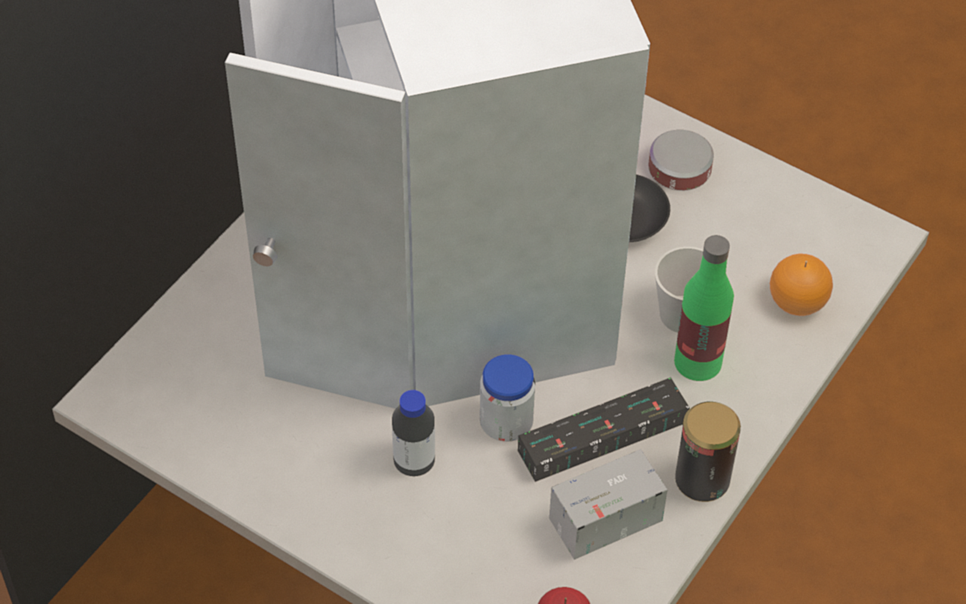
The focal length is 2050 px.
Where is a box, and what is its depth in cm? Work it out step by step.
Pixel: (607, 503)
Edge pixels: (555, 526), (661, 480)
Size in pixels = √((661 - 555)² + (526 - 480)²) = 116 px
True size ≈ 13.5 cm
Distance from the camera = focal length · true size / size in pixels = 2050 · 13.5 / 116 = 238.6 cm
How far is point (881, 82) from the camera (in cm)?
385.8
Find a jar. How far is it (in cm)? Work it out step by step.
Pixel: (507, 397)
Edge pixels: (507, 354), (507, 441)
Size in pixels = 441 - 354 = 87 px
True size ≈ 11.0 cm
Distance from the camera = focal length · true size / size in pixels = 2050 · 11.0 / 87 = 259.2 cm
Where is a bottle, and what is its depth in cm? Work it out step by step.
Pixel: (706, 315)
Edge pixels: (682, 304), (732, 311)
Size in pixels = √((732 - 682)² + (311 - 304)²) = 50 px
True size ≈ 5.9 cm
Distance from the camera = focal length · true size / size in pixels = 2050 · 5.9 / 50 = 241.9 cm
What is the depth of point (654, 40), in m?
3.918
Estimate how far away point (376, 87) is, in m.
2.068
